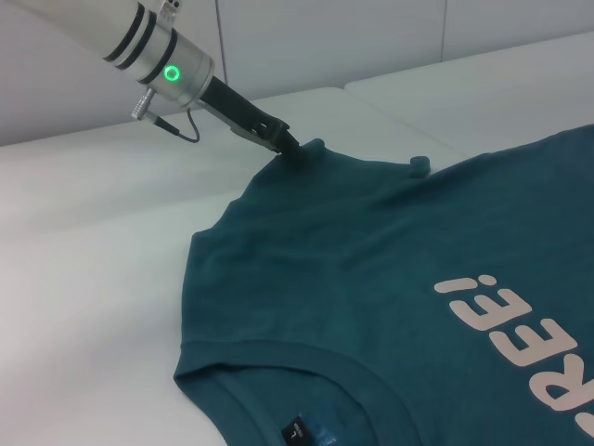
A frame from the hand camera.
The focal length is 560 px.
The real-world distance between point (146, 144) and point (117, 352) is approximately 38.5 cm.
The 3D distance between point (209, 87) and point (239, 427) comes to 33.9 cm.
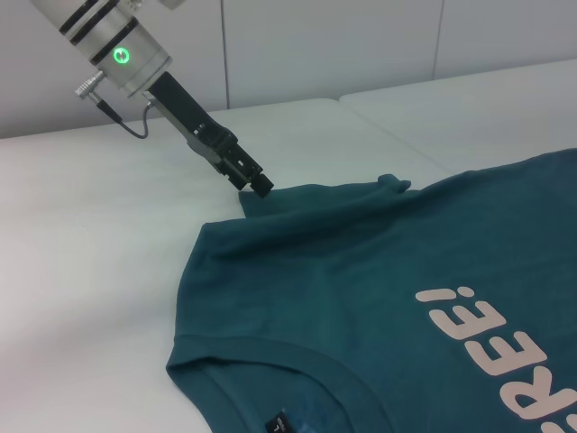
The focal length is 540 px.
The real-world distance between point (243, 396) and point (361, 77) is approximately 72.2 cm.
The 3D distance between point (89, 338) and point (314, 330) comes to 17.0 cm.
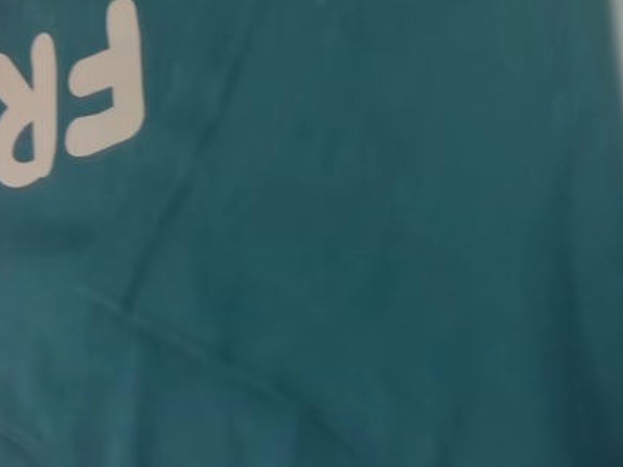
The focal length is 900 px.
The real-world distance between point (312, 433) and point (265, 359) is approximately 2.6 cm.
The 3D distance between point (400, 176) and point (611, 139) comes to 5.6 cm.
